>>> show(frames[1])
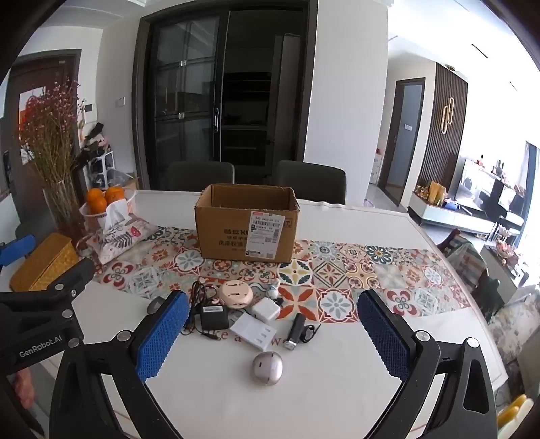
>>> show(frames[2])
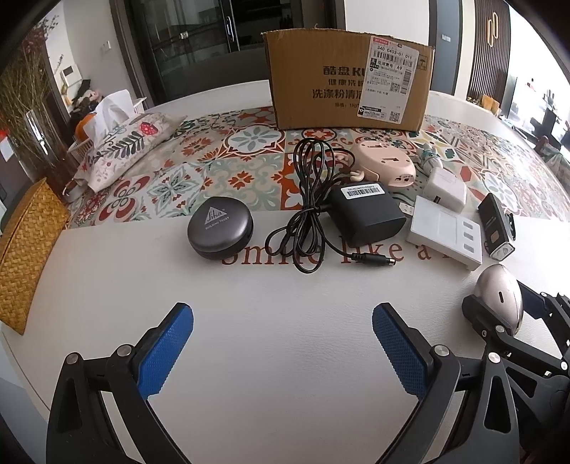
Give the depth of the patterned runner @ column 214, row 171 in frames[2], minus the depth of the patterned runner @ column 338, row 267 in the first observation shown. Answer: -28.7 cm
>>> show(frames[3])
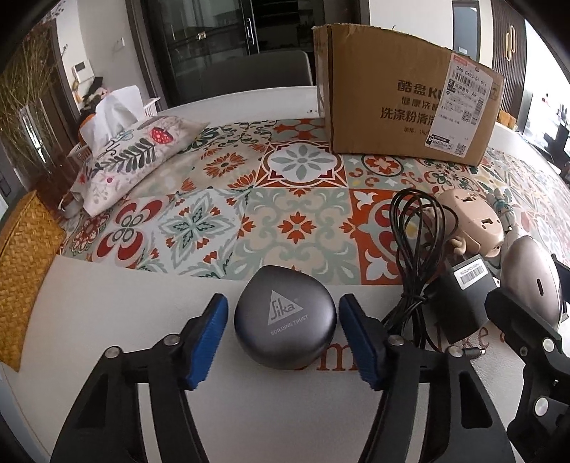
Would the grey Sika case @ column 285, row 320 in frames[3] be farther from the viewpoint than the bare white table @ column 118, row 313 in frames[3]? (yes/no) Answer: no
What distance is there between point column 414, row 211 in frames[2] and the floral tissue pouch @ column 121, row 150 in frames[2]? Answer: ~41.4 cm
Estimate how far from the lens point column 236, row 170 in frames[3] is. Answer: ~23.1 cm
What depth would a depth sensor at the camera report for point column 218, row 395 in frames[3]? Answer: ~10.2 cm
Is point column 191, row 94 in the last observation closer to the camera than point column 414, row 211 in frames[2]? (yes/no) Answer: no
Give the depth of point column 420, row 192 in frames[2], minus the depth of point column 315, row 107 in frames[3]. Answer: -16.3 cm
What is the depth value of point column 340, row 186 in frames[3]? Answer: ~19.9 cm
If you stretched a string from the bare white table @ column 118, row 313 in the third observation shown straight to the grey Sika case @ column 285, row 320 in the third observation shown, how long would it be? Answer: ~14.6 cm
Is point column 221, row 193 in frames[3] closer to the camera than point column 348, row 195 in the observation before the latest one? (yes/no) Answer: no
